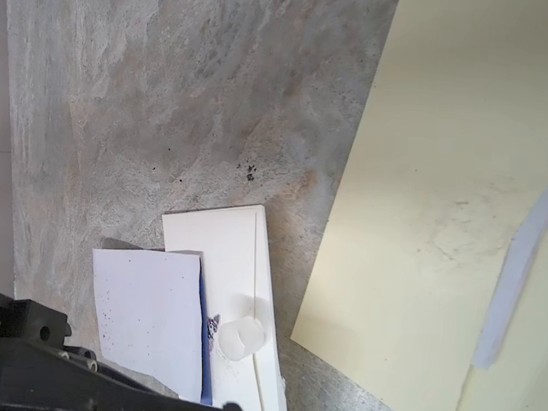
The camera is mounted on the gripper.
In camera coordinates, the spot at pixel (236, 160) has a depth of 30.4 cm.
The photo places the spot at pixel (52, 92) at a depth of 46.8 cm.
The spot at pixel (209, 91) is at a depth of 31.5 cm.
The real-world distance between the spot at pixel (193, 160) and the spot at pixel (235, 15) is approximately 11.2 cm.
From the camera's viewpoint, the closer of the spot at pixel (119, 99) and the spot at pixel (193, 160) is the spot at pixel (193, 160).
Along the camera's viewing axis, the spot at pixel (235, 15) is 29.7 cm out.
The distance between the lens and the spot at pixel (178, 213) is 33.8 cm.
